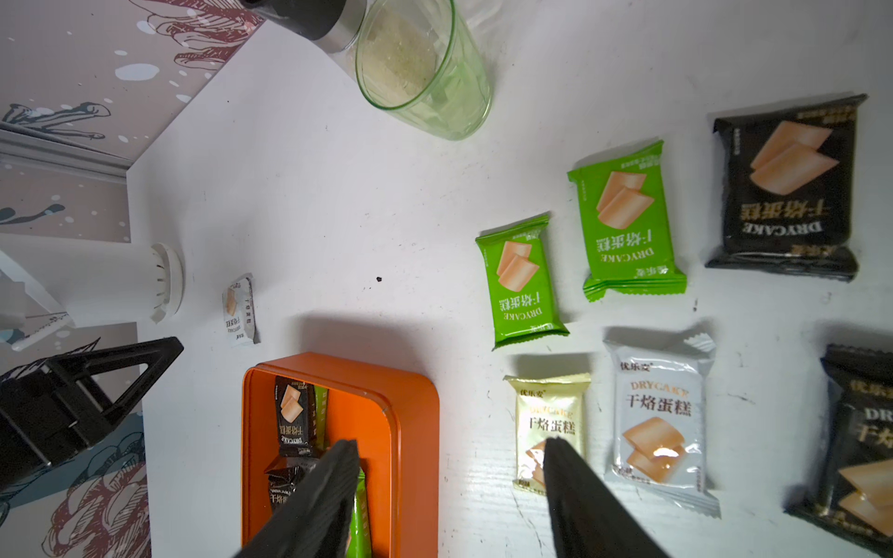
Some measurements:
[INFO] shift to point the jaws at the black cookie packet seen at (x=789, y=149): Right 0.164m, up 0.071m.
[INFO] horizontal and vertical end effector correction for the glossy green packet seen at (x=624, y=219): Right 0.104m, up 0.033m.
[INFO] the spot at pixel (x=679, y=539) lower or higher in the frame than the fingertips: Lower.
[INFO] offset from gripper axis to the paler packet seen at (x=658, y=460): Right 0.118m, down 0.076m.
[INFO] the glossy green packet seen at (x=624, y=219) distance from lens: 0.184m.
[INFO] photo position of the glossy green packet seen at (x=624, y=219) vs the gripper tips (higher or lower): Higher.
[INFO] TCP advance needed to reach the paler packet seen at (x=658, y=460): 0.052m.
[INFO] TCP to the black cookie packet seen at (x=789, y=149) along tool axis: 0.098m.
